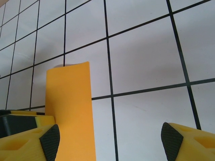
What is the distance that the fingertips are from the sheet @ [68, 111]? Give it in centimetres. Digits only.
16
